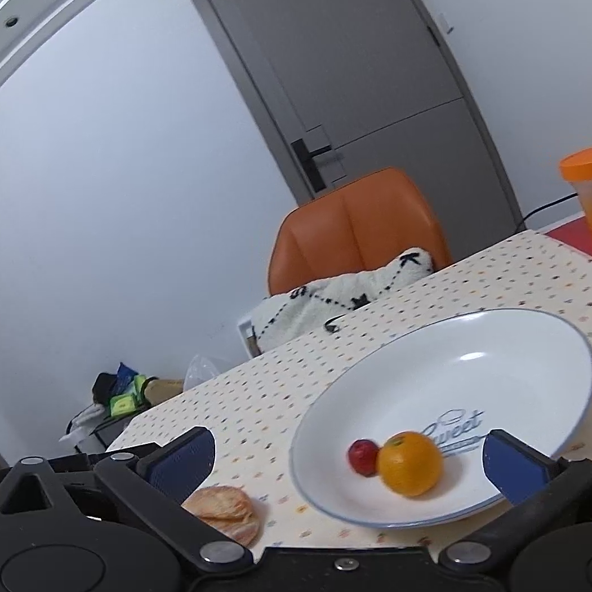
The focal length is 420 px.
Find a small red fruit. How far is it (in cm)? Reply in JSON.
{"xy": [363, 455], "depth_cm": 26.5}
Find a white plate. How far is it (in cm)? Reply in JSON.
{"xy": [521, 364], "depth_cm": 28.3}
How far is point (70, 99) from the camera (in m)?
1.468
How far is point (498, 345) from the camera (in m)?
0.308
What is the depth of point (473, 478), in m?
0.227
